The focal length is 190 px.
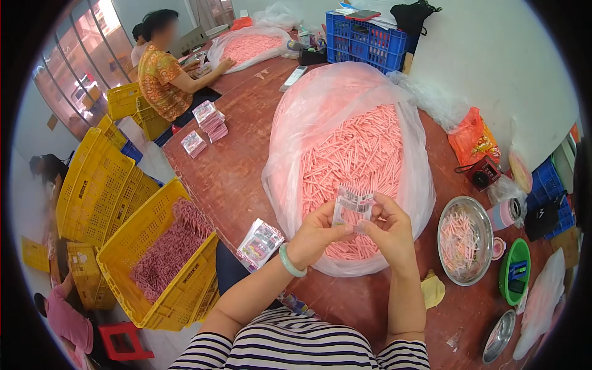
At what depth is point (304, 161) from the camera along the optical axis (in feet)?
1.469

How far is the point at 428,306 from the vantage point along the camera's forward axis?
0.314 metres

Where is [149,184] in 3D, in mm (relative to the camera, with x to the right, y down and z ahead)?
(-932, -10, 888)

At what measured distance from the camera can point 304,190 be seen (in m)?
0.439

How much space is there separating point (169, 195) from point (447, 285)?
3.696ft

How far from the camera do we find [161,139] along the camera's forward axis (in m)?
1.256

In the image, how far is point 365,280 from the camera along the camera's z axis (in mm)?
392

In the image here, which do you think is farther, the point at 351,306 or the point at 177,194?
the point at 177,194

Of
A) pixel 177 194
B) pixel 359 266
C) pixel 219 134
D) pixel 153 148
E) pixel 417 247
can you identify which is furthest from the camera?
pixel 153 148

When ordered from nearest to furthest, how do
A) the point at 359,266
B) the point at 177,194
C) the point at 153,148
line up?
the point at 359,266 < the point at 177,194 < the point at 153,148

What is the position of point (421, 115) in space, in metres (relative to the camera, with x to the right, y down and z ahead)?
(0.486, -0.284, 0.608)

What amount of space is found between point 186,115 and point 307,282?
1.089 metres

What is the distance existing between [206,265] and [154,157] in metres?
1.753

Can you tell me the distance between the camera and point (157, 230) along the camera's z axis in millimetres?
712

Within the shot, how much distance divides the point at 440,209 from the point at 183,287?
86.6cm

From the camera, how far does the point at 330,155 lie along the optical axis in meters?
0.450

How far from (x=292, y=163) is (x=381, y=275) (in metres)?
0.341

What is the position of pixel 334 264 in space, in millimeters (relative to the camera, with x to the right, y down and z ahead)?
(72, 167, 373)

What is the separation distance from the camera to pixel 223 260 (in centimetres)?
52.2

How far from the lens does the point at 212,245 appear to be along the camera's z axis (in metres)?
0.611

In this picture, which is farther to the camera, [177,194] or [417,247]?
[177,194]

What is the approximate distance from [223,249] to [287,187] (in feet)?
1.041

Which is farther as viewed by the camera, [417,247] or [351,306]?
[417,247]
